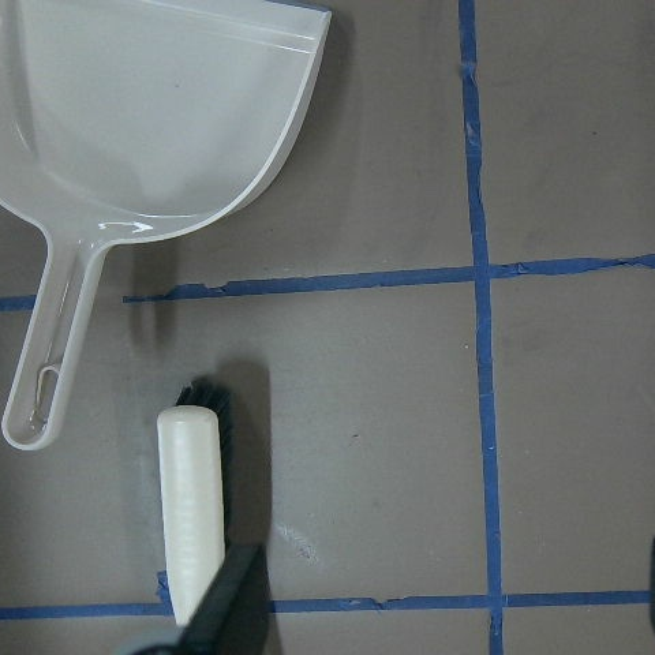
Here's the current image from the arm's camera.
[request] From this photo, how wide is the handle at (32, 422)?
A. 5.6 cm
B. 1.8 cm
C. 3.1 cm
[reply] C. 3.1 cm
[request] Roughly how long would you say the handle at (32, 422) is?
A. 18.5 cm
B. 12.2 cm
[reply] B. 12.2 cm
